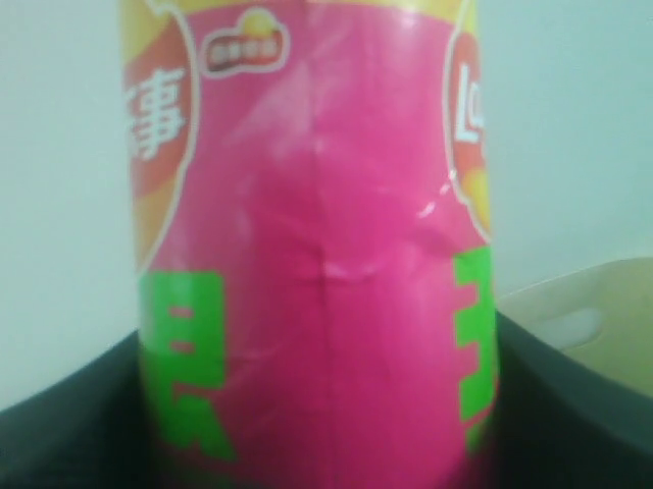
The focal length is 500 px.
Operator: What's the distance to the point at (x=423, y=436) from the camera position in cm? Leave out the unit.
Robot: 7.3
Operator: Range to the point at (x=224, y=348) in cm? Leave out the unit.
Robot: 7.2
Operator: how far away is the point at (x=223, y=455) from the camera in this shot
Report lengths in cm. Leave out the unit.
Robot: 7.2
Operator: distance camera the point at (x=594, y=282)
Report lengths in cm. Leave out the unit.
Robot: 29.1
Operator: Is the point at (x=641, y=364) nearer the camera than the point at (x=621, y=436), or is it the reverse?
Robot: point at (x=621, y=436)
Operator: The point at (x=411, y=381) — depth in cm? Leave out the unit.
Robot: 7.3
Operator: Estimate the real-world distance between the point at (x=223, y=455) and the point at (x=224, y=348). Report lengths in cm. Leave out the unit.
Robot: 1.5
